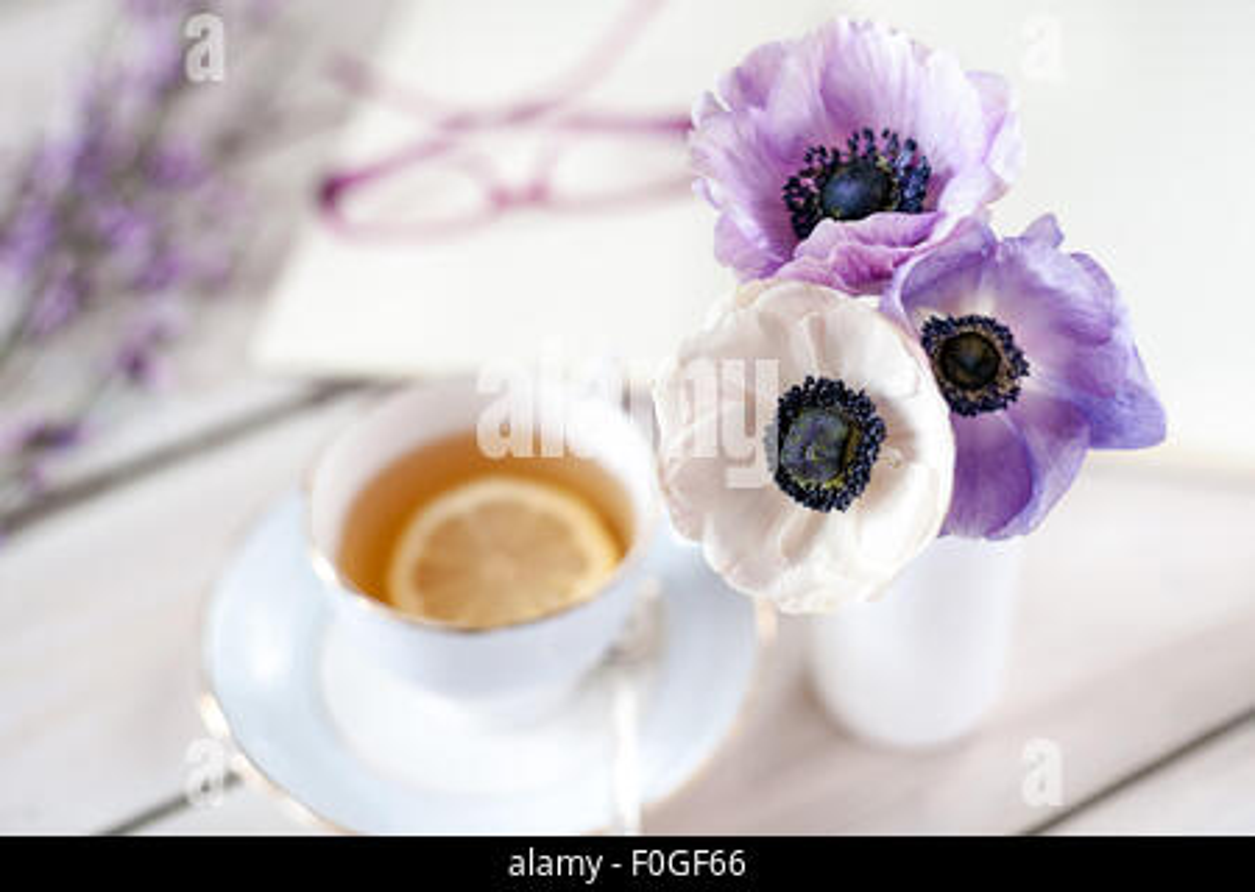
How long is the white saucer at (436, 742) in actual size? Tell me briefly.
That's around 5.4 inches.
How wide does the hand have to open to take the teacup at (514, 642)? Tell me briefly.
Close to 3.4 inches.
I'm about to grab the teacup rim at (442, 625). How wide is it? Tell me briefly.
3.5 inches or so.
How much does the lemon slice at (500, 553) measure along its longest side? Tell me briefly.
close to 2.4 inches
